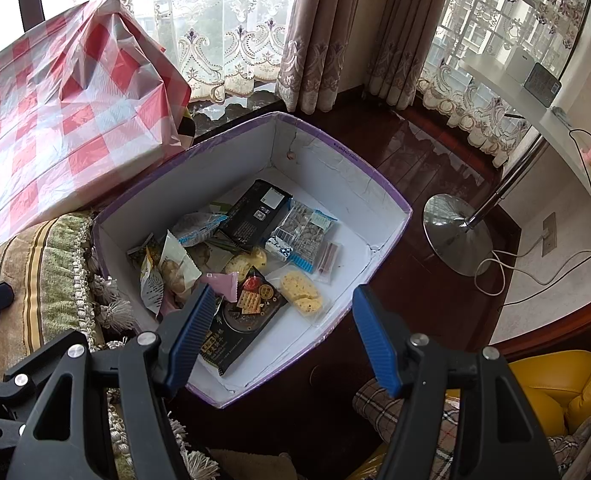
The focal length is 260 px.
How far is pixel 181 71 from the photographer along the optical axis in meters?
0.821

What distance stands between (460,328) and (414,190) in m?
0.682

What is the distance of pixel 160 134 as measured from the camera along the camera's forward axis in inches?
10.16

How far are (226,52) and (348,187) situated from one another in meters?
0.915

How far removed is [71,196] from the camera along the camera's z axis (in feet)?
0.669

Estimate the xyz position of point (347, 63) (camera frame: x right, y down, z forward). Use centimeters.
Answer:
(27.2, -88.1, 108.4)

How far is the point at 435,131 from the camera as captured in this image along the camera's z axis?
4.569ft

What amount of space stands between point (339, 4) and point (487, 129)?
3.322ft

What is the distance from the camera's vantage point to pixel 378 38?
106.8cm

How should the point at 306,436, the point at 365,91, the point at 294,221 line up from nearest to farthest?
1. the point at 294,221
2. the point at 306,436
3. the point at 365,91

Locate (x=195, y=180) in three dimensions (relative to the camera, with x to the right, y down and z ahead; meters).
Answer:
(-0.135, -0.080, 0.331)

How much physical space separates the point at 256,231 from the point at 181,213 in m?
0.114

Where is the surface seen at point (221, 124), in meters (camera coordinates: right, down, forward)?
(-0.311, -0.486, 1.005)

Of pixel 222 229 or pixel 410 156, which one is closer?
pixel 222 229

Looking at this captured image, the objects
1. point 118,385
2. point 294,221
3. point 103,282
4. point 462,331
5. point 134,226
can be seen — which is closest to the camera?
point 118,385

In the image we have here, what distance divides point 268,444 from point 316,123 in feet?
4.555

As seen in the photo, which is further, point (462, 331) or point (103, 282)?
point (462, 331)

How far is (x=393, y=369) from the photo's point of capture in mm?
70

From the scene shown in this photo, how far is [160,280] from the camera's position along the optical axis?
271 mm

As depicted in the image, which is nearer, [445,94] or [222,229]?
[222,229]

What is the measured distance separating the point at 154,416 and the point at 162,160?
0.287 metres

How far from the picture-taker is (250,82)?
1.013 meters

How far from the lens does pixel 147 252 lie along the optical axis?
0.272 meters
